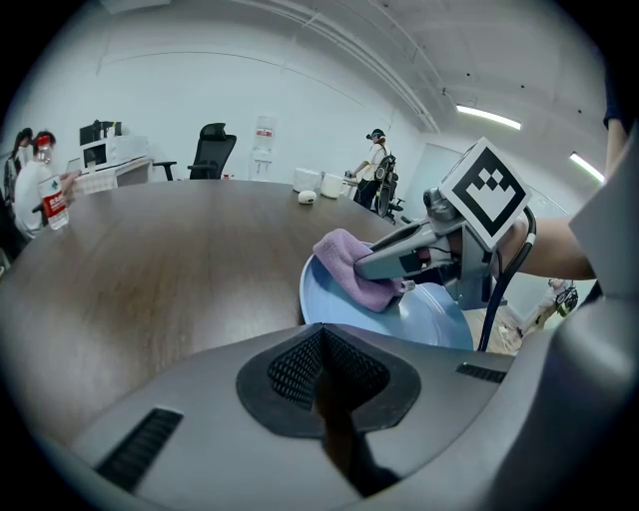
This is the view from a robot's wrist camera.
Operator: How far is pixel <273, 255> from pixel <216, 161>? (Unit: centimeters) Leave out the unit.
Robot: 169
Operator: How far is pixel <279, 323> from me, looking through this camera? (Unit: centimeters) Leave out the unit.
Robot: 14
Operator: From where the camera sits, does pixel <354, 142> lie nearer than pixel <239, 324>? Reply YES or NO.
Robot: NO.
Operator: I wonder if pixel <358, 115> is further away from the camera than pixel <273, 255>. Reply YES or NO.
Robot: YES.
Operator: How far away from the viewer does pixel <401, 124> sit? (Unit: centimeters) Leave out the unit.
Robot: 300
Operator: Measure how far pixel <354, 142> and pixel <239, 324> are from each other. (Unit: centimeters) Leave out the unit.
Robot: 351
